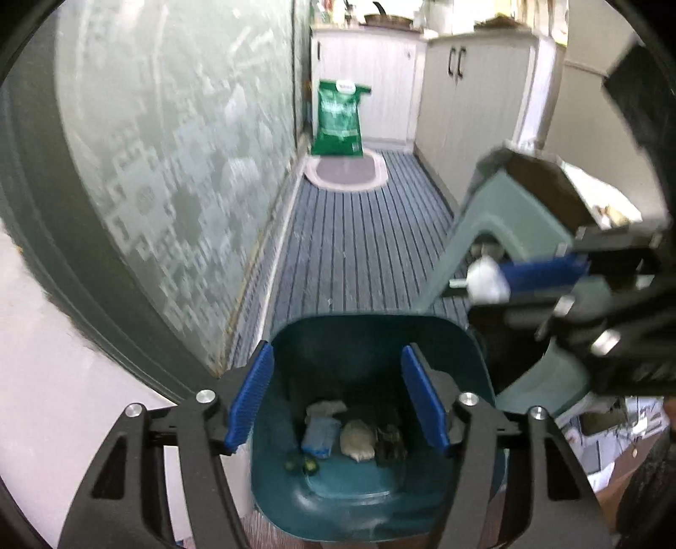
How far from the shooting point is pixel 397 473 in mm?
358

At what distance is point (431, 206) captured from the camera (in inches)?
37.56

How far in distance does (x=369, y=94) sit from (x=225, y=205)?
1184mm

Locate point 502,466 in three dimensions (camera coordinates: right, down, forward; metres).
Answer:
(0.150, 0.169, 0.150)

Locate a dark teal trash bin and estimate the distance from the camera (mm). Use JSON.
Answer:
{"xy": [372, 338], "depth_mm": 295}

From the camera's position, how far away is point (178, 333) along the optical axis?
24.6 cm

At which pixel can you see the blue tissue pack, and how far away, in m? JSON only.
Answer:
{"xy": [320, 437], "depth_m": 0.392}

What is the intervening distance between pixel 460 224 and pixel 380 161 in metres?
1.055

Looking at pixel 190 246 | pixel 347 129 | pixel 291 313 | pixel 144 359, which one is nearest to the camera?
pixel 144 359

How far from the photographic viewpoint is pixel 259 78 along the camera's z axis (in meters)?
0.410

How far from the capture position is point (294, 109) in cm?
81.5

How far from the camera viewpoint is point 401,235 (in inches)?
32.31

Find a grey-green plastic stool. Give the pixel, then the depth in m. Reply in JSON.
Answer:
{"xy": [507, 228], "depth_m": 0.223}

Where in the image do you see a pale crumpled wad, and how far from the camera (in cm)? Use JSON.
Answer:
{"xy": [357, 439], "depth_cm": 39.9}

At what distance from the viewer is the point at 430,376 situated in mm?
88

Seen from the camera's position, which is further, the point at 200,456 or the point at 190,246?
the point at 190,246

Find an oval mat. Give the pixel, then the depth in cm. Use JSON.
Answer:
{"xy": [347, 173], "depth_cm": 110.2}

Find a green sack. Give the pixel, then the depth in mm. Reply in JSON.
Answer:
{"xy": [338, 118], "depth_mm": 1118}

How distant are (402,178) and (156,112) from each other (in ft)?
3.632

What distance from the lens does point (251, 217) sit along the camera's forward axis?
0.501 metres

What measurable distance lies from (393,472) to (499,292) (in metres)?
0.415

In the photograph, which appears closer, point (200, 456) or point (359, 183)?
point (200, 456)

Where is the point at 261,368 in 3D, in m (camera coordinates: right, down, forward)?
(-0.031, 0.037, 0.102)
